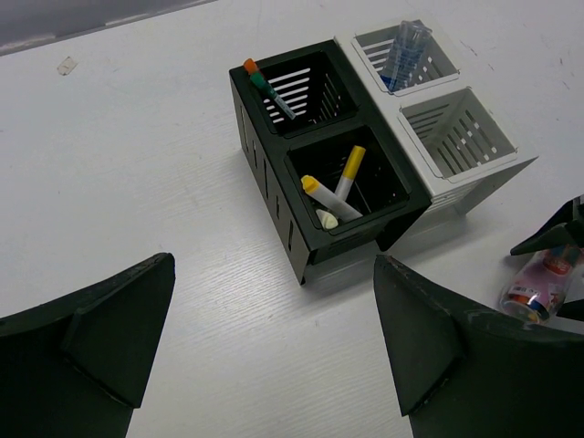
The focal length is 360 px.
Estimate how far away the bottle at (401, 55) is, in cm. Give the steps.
Actual span: about 3.0 cm
Opposite edges: (390, 50), (417, 63)
Span in pixels = sqrt((417 - 390)^2 + (63 - 50)^2) = 30 px
Depth = focal length * actual span / span in pixels = 360 * 3.0 / 30 = 36.0 cm
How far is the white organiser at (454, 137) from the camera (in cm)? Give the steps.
Actual span: about 20.9 cm
Opposite edges: (364, 29), (489, 195)
Span in pixels = sqrt((489 - 364)^2 + (195 - 29)^2) = 208 px
Depth = focal length * actual span / span in pixels = 360 * 20.9 / 208 = 36.2 cm
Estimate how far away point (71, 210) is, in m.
0.41
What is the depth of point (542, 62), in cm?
51.2
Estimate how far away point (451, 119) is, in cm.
36.0
